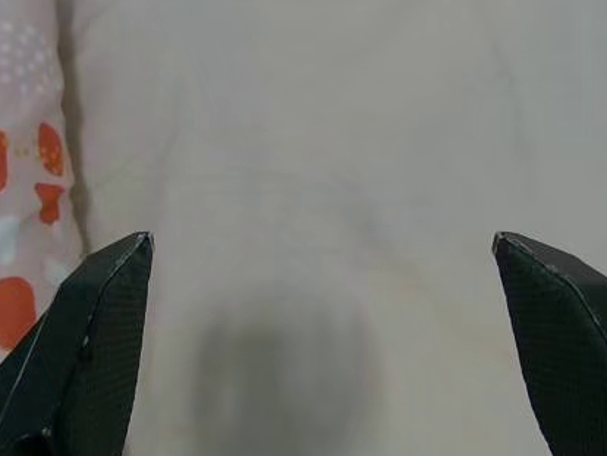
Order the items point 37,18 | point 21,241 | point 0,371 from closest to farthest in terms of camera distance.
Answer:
point 0,371
point 21,241
point 37,18

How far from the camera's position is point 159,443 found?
1.120ft

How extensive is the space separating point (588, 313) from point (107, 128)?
40.9 cm

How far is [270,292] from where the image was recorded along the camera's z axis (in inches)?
14.41

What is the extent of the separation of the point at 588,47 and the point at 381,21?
14.3 cm

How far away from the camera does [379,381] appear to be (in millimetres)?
336

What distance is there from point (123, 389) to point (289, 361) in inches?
10.31

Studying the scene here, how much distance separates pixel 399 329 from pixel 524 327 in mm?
243

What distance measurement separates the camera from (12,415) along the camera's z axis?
0.069 m

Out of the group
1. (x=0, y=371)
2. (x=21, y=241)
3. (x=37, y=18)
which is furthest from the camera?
(x=37, y=18)

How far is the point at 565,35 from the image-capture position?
408 millimetres

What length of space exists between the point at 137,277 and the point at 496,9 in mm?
402

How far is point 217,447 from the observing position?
0.336 metres

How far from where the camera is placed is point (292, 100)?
421 mm

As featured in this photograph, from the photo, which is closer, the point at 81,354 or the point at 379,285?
the point at 81,354

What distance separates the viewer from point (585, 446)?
86mm

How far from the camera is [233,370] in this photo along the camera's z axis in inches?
13.82

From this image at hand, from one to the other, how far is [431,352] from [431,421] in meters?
0.036

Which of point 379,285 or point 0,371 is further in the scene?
point 379,285

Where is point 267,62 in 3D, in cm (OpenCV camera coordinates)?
(-2.7, -12.5, 43.8)

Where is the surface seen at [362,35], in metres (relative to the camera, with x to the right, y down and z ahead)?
(0.044, -0.143, 0.435)

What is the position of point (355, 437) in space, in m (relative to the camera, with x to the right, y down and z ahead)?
(0.027, 0.110, 0.328)
